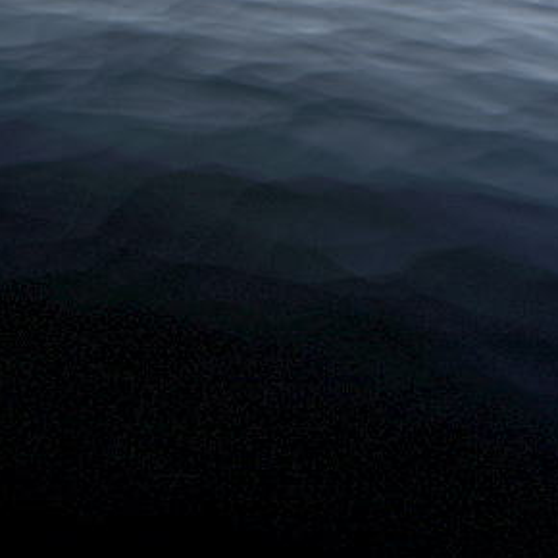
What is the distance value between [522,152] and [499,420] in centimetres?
1465

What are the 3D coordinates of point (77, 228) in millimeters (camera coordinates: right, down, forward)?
(-5336, -1330, 15887)

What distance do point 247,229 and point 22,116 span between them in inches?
361

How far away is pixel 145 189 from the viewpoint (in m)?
18.1

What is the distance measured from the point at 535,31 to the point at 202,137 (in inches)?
1030

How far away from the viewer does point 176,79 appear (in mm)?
25366

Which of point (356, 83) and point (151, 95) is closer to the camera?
point (151, 95)

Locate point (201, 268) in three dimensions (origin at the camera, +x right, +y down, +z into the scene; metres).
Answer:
(-2.05, -0.22, 15.58)

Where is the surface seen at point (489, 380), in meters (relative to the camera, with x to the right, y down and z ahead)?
(4.50, 2.32, 14.44)

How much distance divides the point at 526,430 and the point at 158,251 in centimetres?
929

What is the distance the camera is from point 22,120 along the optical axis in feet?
66.3

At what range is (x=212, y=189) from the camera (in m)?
18.9

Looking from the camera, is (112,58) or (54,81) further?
(112,58)

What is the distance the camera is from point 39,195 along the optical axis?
16.8 m

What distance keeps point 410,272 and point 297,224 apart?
3377 millimetres

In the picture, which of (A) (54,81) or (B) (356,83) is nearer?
(A) (54,81)

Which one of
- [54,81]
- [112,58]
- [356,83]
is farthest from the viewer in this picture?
[356,83]

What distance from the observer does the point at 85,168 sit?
60.5ft

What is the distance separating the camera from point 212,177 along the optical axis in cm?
1948

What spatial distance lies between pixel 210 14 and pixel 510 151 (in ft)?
54.0

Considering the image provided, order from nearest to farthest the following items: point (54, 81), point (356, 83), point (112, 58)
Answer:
point (54, 81), point (112, 58), point (356, 83)

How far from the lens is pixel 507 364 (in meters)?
15.1

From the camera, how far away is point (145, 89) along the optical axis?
24.1m
